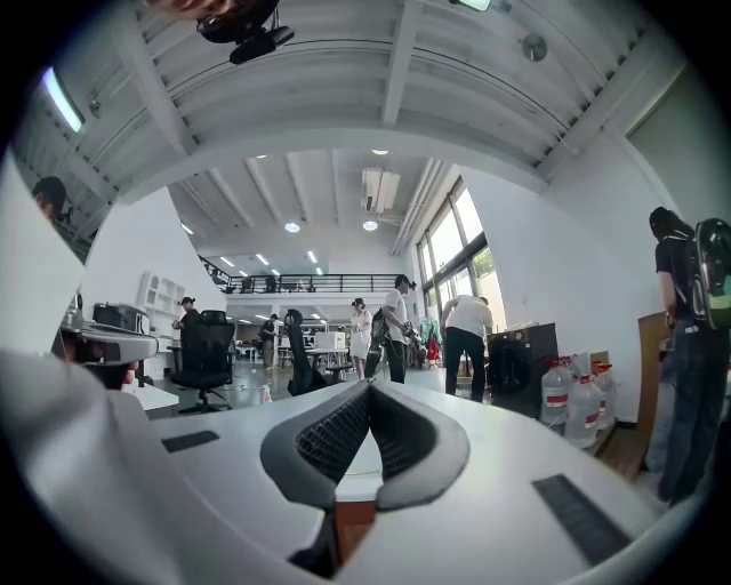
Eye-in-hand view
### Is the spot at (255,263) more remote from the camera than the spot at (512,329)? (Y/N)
Y

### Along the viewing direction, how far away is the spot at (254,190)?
16.7 ft

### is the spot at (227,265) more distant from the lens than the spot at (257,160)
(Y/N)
Y

